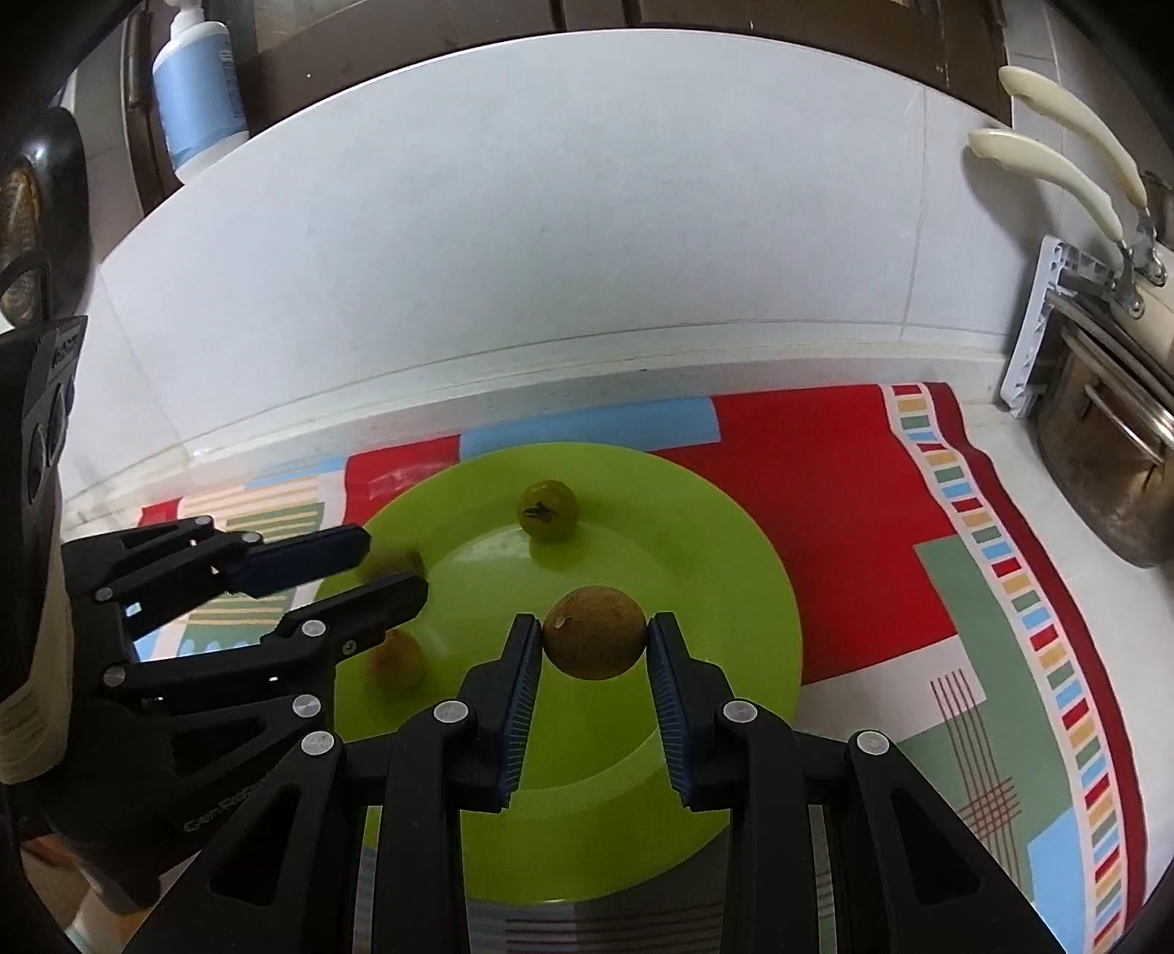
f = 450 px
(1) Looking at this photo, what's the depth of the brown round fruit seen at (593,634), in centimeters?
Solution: It's about 11.0 cm away.
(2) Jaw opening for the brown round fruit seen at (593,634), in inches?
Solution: I'd estimate 1.0 in.
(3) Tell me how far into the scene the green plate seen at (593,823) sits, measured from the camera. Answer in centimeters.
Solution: It's about 12.4 cm away.
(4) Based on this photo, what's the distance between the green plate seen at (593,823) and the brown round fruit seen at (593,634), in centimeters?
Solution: It's about 7.6 cm.
